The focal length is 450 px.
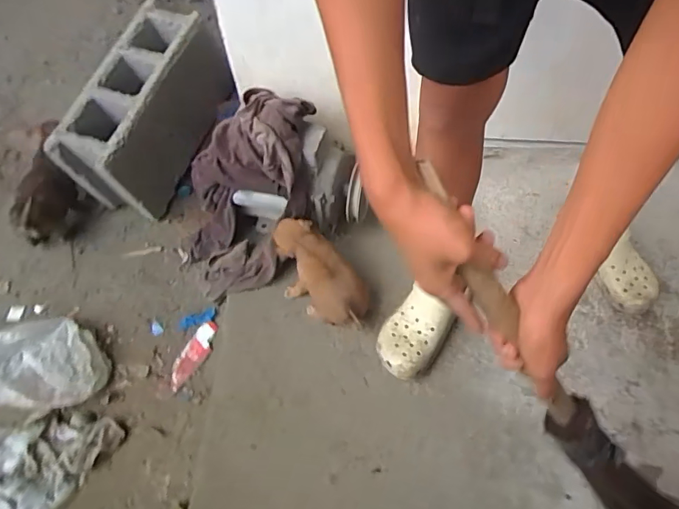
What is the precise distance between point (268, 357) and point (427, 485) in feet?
1.118

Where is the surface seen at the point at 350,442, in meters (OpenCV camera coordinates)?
(0.021, 0.308, 0.726)

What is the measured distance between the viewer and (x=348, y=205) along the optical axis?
85.6 cm

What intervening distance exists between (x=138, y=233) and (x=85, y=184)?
0.433 feet

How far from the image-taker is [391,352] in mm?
747

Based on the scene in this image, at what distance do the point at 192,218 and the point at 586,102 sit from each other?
0.887m

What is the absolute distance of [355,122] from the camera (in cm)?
30.3

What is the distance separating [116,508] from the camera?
742mm

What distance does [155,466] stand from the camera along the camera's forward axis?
2.454 feet

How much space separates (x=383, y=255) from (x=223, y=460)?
0.454 metres

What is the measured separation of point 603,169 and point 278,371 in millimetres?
630

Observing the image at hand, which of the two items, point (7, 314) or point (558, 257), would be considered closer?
point (558, 257)

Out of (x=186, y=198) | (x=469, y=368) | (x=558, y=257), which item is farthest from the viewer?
(x=186, y=198)

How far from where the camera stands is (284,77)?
92.2 centimetres

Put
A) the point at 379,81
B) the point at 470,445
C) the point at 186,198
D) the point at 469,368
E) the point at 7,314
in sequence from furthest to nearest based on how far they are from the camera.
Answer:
the point at 186,198
the point at 7,314
the point at 469,368
the point at 470,445
the point at 379,81

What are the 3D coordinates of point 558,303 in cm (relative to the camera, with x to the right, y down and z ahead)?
(18.0, 4.0, 34.4)

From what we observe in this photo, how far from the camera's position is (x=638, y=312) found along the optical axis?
803 millimetres

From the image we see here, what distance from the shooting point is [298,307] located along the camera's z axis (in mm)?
867

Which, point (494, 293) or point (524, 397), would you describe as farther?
point (524, 397)

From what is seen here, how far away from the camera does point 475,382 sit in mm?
765

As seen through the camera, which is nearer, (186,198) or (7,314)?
(7,314)

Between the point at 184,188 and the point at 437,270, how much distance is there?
0.878 metres

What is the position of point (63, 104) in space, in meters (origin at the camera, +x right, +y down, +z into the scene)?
(-0.660, -0.363, 1.213)
